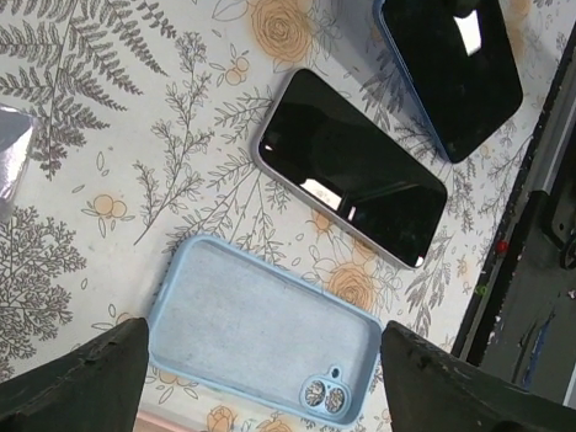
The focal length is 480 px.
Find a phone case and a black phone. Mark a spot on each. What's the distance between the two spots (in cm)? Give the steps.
Phone case: at (239, 326), depth: about 27.7 cm
Black phone: at (316, 142), depth: about 29.4 cm
Difference in the image plane: about 12.0 cm
Depth difference = 29.4 - 27.7 = 1.7 cm
Straight-line distance = sqrt(difference in the image plane^2 + depth difference^2) = sqrt(12.0^2 + 1.7^2) = 12.1 cm
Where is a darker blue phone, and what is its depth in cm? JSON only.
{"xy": [467, 91], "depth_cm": 33.3}
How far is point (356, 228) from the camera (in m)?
0.31
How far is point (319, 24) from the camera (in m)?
0.30
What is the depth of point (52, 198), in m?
0.23
